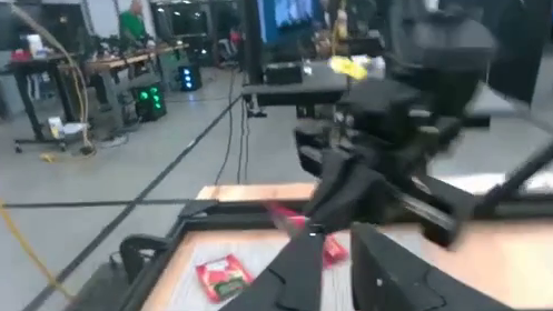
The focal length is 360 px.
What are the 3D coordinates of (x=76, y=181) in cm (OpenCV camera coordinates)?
(-169.8, 22.6, 314.7)

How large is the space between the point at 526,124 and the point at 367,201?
393.6 cm

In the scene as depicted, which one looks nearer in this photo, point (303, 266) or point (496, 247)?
point (303, 266)

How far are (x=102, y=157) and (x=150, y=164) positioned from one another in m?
0.66

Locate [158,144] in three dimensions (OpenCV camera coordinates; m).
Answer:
(-1.241, -0.108, 3.898)

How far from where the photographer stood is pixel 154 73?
196.94 inches

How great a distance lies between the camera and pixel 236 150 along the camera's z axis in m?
3.57

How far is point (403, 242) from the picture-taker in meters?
0.54

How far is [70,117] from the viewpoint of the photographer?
401.0 centimetres

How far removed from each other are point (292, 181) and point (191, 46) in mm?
3588

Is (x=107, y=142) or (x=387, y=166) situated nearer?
(x=387, y=166)

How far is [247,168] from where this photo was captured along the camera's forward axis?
3.11 meters

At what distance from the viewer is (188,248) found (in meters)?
0.58

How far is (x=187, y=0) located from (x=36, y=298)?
4651 millimetres

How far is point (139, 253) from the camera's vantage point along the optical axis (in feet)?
1.84

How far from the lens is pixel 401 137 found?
0.29m

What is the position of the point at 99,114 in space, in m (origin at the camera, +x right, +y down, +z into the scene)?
(-1.992, -0.454, 4.203)

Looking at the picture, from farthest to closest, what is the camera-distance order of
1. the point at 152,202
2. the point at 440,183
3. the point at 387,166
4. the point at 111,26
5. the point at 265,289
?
the point at 111,26 → the point at 152,202 → the point at 387,166 → the point at 440,183 → the point at 265,289

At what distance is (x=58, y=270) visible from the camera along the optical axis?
6.470 ft

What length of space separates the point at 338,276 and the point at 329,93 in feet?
2.19

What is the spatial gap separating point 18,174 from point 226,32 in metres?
3.40

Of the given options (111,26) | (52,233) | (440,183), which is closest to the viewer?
(440,183)

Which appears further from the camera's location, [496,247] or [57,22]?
[57,22]
